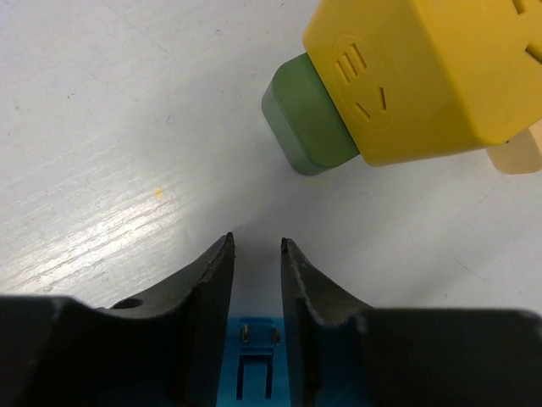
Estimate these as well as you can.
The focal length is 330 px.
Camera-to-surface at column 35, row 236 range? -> 14.1 centimetres
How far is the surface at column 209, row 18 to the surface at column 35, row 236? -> 12.3 centimetres
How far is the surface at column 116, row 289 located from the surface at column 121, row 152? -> 6.1 centimetres
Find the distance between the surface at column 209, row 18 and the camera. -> 15.0 centimetres
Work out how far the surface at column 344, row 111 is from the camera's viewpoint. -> 12.2 centimetres
